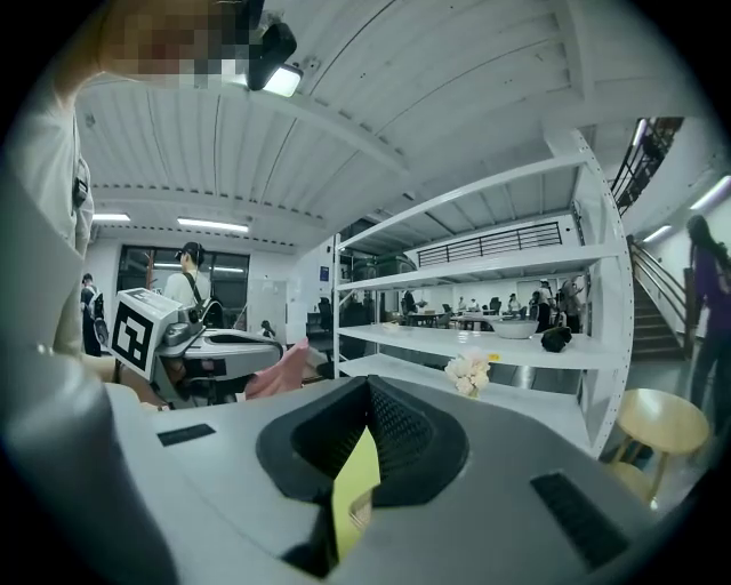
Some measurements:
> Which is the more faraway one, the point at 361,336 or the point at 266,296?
The point at 266,296
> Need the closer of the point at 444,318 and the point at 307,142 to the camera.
The point at 307,142
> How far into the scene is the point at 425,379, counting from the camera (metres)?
1.29 m
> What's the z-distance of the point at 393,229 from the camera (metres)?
1.30 m
